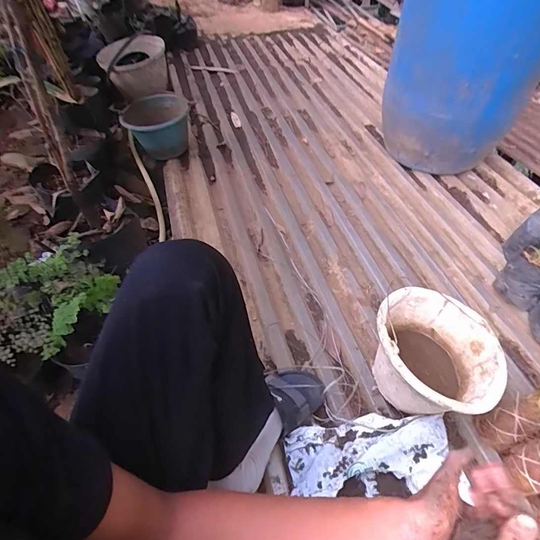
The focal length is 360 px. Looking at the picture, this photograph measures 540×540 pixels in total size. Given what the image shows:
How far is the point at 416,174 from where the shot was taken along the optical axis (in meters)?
1.327

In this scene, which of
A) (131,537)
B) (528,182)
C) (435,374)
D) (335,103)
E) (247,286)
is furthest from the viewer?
(335,103)

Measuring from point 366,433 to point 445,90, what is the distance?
100.4cm

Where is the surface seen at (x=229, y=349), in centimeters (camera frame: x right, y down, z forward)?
(-4.6, 9.1, 41.6)

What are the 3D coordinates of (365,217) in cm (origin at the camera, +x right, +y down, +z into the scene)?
(31.1, -17.1, 117.2)

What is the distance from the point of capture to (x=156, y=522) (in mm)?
352

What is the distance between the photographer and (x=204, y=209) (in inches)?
46.50

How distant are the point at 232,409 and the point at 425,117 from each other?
43.80 inches

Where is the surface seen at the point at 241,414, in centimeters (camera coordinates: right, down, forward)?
(-3.7, 18.7, 46.9)

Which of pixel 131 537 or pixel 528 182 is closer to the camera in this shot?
pixel 131 537

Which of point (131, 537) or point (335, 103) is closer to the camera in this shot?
point (131, 537)

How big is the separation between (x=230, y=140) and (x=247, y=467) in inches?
48.10

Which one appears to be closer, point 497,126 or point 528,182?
point 497,126

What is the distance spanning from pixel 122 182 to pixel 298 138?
718 mm

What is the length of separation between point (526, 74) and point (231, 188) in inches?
36.52

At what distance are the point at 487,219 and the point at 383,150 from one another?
1.565 ft

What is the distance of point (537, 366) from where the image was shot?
0.831 m

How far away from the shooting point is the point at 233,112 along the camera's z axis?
156.0 cm

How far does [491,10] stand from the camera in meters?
0.930

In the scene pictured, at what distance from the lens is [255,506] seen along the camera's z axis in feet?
1.221

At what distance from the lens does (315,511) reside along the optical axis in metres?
0.368

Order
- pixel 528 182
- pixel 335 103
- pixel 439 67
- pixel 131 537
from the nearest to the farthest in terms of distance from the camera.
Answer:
pixel 131 537, pixel 439 67, pixel 528 182, pixel 335 103

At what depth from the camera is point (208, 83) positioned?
170.9cm
